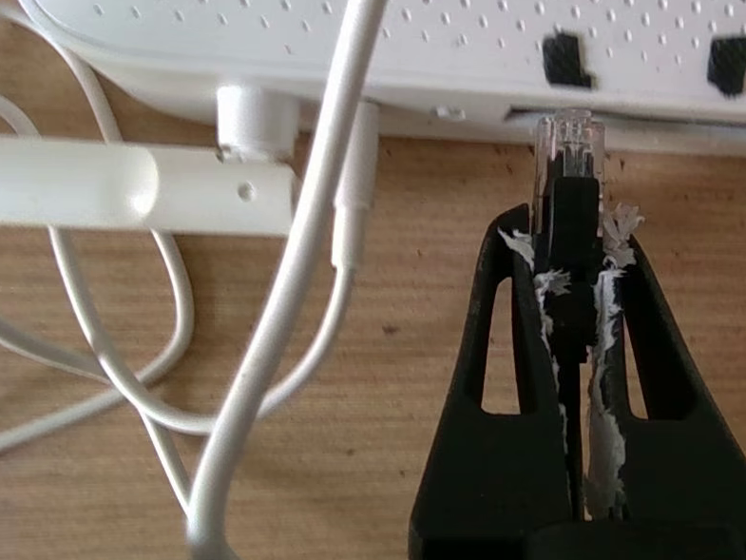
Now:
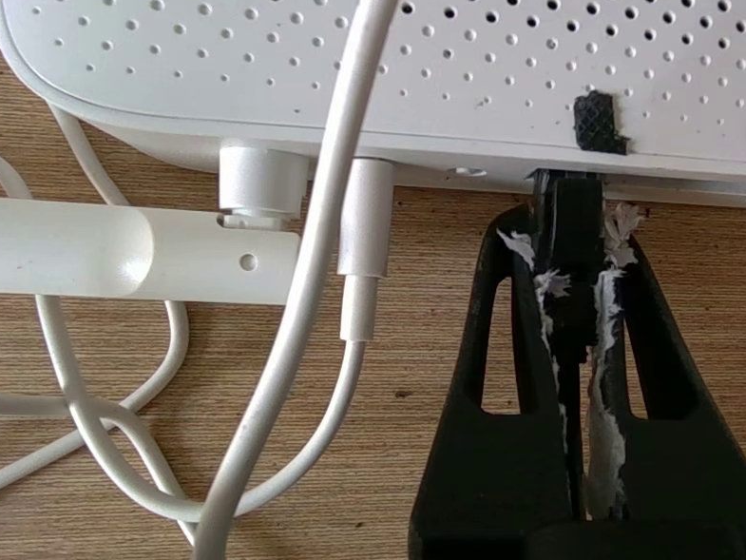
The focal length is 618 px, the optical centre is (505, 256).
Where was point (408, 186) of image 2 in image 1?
[394, 136]
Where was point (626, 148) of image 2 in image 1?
[591, 85]
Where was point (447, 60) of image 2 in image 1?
[425, 3]
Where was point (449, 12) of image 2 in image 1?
out of view
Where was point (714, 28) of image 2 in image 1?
out of view
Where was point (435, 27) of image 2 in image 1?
out of view
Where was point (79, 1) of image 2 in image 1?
out of view
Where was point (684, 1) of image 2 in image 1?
out of view
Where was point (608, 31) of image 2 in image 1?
out of view
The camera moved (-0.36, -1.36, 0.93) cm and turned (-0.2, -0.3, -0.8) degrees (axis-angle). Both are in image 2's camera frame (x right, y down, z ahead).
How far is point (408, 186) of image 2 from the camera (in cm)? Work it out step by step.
In image 1: (394, 136)
Lens distortion: small
Without the rotation = (394, 136) rotated by (0.2, 0.3, 0.8) degrees = (399, 132)
Parallax in y = 132 - 186 = -54 px
Pixels from centre = 132 - 256 = -124 px
Depth = (focal length * move down - pixels from centre * move ahead) / parallax = (618 * (-1.36) - (-124) * 0.93) / (-54) = (-840.48 - (-115.32)) / (-54) = -725.16 / (-54) = 13.4 cm
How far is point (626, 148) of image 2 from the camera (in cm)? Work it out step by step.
In image 1: (591, 85)
Lens distortion: small
Without the rotation = (591, 85) rotated by (0.2, 0.3, 0.8) degrees = (597, 84)
Parallax in y = 84 - 148 = -64 px
Pixels from centre = 84 - 256 = -172 px
Depth = (focal length * move down - pixels from centre * move ahead) / parallax = (618 * (-1.36) - (-172) * 0.93) / (-64) = (-840.48 - (-159.96)) / (-64) = -680.52 / (-64) = 10.6 cm
